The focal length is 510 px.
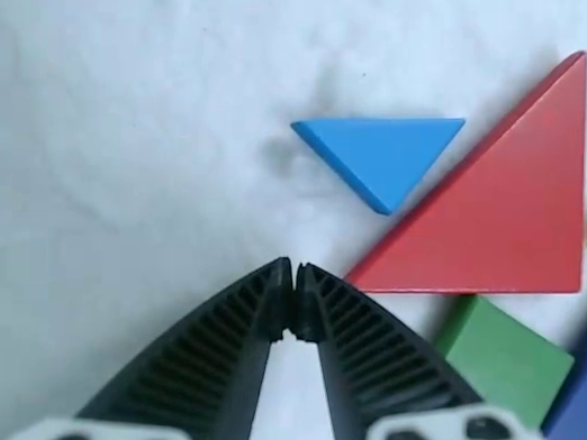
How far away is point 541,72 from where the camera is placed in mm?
145

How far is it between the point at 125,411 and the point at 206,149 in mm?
69

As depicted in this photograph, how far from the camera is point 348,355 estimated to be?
0.10m

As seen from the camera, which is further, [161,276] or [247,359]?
[161,276]

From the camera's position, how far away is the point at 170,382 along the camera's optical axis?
0.09 metres

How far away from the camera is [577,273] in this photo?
0.460 feet

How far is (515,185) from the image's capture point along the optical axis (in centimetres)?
13.7

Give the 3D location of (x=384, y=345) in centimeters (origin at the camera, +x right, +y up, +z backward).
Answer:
(1.7, -2.4, -9.6)

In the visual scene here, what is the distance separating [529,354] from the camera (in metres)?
0.14

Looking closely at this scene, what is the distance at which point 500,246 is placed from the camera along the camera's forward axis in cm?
13.7

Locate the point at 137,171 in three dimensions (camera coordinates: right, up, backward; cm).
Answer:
(-3.9, 1.2, -13.1)

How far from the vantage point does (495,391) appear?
0.445ft

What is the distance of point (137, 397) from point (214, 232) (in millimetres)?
53

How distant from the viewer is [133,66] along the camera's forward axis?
0.13 meters

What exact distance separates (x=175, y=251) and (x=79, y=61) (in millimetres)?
53

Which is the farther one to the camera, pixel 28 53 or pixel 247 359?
pixel 28 53

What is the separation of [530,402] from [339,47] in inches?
4.37

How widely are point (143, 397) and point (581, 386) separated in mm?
123

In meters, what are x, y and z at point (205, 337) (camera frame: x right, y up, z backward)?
(-0.017, -0.023, -0.102)

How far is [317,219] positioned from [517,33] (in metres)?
0.08

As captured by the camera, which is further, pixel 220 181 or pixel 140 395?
pixel 220 181
